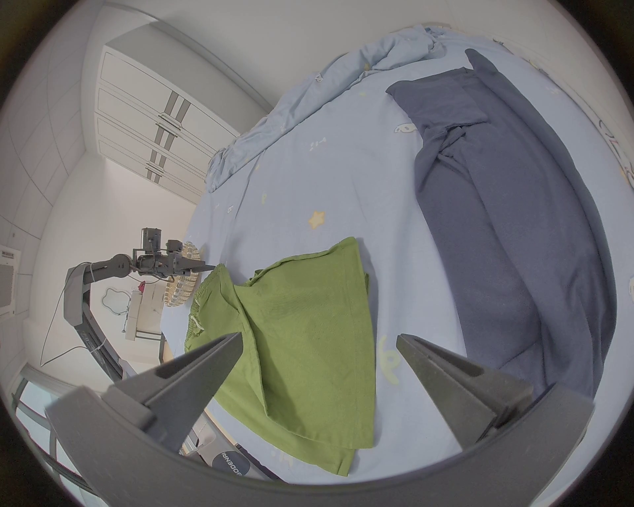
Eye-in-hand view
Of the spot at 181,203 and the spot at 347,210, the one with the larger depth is the spot at 181,203.
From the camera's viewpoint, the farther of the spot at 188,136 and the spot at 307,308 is the spot at 188,136.
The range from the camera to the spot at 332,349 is 186 millimeters.
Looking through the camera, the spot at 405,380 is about 133 millimeters away.
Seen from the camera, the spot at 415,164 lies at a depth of 202 millimeters.
